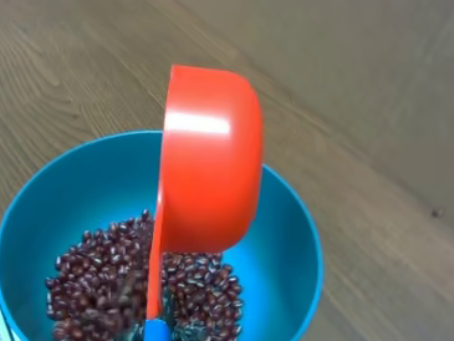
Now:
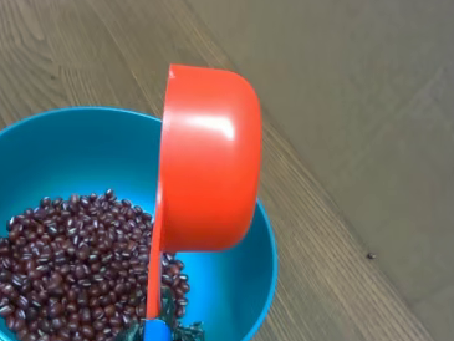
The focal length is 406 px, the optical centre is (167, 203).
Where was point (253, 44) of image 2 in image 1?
[260, 30]
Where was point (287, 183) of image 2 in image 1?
[328, 159]
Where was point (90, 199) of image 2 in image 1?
[128, 224]
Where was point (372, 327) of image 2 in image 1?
out of view
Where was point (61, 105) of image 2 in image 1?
[87, 140]
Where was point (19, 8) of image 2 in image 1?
[32, 61]
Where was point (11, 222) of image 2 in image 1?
[58, 261]
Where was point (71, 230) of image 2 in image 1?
[115, 258]
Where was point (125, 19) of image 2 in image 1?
[131, 43]
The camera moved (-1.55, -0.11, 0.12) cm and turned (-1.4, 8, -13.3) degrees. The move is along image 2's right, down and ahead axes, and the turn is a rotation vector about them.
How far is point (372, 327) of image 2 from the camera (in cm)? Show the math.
In image 1: out of view, so can't triangulate
Estimated depth ≈ 34.9 cm
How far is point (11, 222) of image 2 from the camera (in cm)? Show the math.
In image 1: (58, 261)
Lens distortion: small
With the camera's turn undone = (58, 261) rotated by (1.4, -8, 13.3) degrees = (-15, 219)
Shift in x = -15 − 11 = -26 px
Pixels from centre = -15 − 167 = -182 px
Depth = (focal length × move right − pixels from centre × move ahead) ÷ shift = (406 × (-1.55) − (-182) × 0.12) ÷ (-26) = (-629.3 − (-21.84)) ÷ (-26) = -607.46 ÷ (-26) = 23.4 cm
